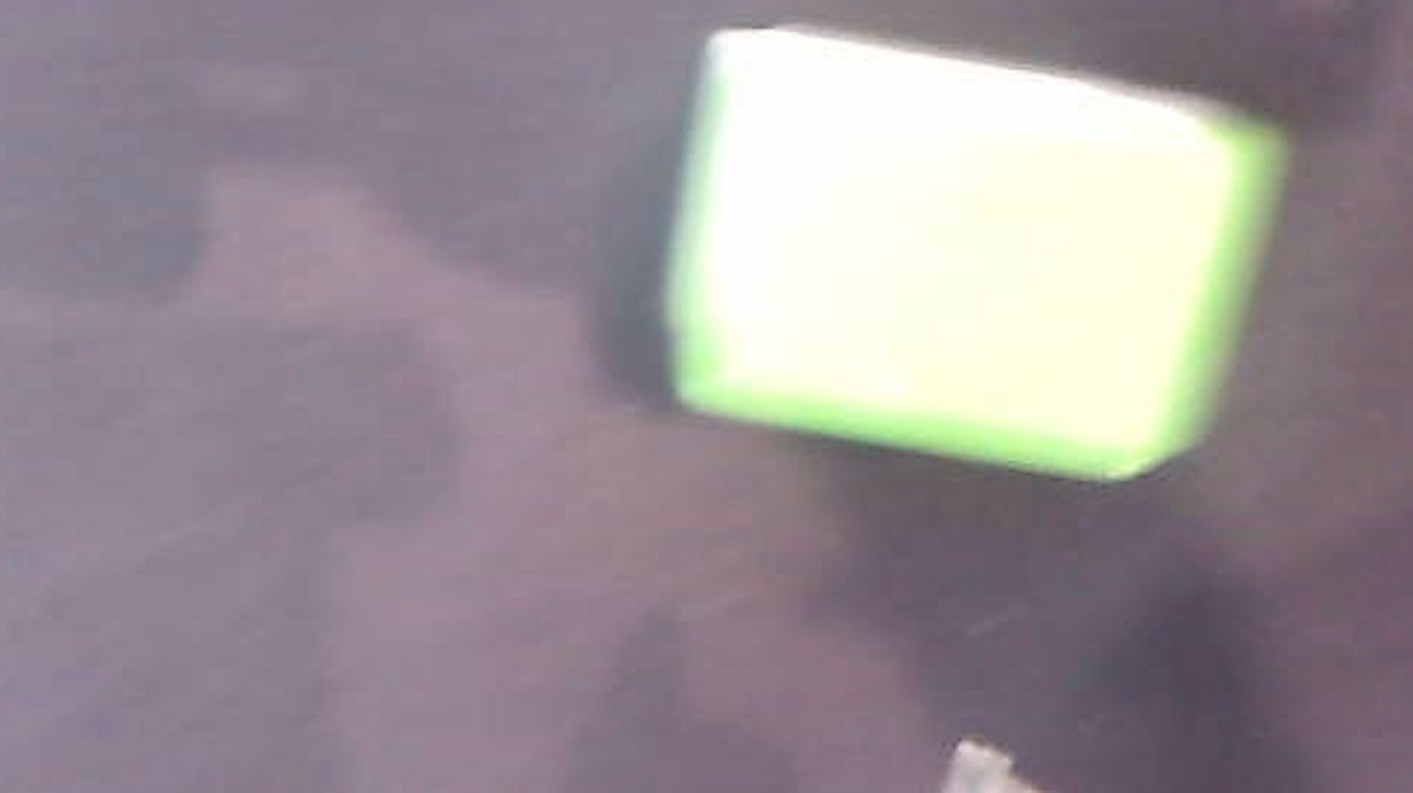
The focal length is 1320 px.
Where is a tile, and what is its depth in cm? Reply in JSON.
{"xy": [957, 252], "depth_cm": 12.3}
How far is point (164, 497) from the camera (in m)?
0.187
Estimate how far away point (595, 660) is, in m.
0.187
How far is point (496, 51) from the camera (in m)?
0.163
